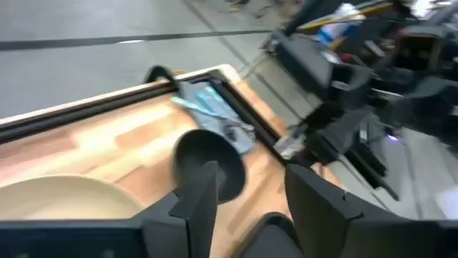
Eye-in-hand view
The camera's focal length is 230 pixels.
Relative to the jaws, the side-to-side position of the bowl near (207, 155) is 2.4 inches to the left.
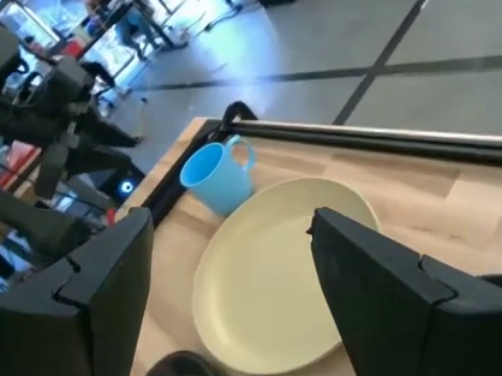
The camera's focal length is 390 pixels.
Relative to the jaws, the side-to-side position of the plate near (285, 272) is 3.6 inches to the right.
